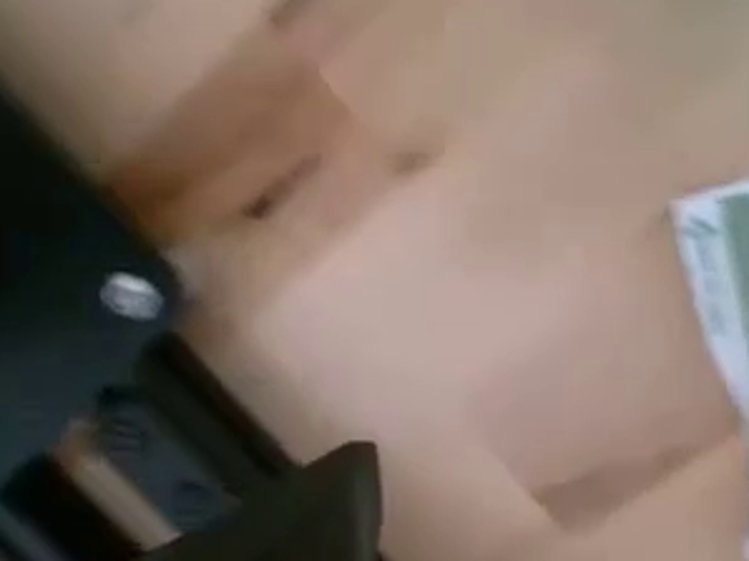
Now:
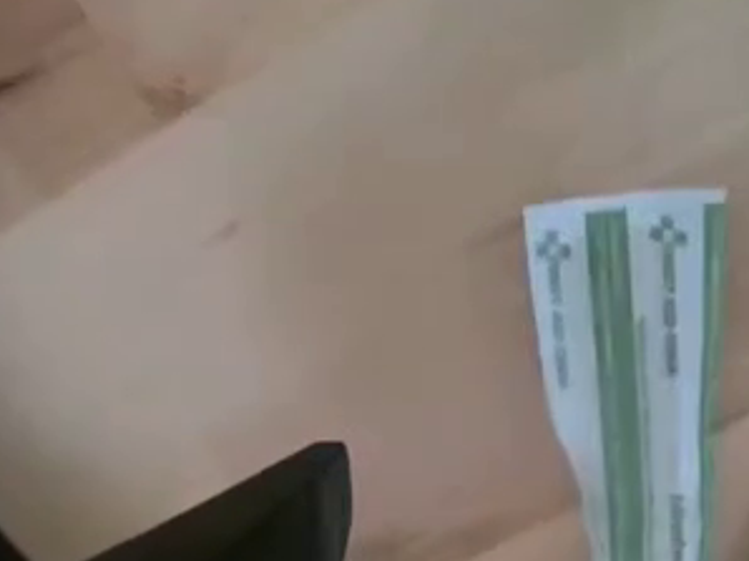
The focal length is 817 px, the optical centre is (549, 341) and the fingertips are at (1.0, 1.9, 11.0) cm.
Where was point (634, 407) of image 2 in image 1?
out of view
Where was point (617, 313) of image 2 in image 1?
out of view
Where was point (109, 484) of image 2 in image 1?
[390, 443]
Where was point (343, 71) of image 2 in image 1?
[529, 124]
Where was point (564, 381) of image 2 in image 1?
[719, 328]
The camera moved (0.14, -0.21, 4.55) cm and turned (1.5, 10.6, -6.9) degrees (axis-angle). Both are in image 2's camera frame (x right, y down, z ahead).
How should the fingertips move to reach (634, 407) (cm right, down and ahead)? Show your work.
Same point in image 1: out of view, so can't triangulate
Estimated depth ≈ 14.6 cm
Right of the camera = (x − centre x) × depth ÷ focal length = (634 − 549) × 14.6 ÷ 817 = 1.5 cm
Down from the camera = (y − centre y) × depth ÷ focal length = (407 − 341) × 14.6 ÷ 817 = 1.2 cm
Offset = (right, down, depth) − fingertips = (1.5, 1.2, 14.6) − (1.0, 1.9, 11.0) = (0.5, -0.7, 3.6) cm
Between the fingers? no
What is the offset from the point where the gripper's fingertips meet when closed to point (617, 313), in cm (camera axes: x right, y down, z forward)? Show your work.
Same point in image 1: out of view, so can't triangulate
Estimated depth ≈ 14.0 cm
Right of the camera = (x − centre x) × depth ÷ focal length = (617 − 549) × 14.0 ÷ 817 = 1.2 cm
Down from the camera = (y − centre y) × depth ÷ focal length = (313 − 341) × 14.0 ÷ 817 = -0.5 cm
Offset = (right, down, depth) − fingertips = (1.2, -0.5, 14.0) − (1.0, 1.9, 11.0) = (0.2, -2.4, 3.0) cm
Between the fingers? no
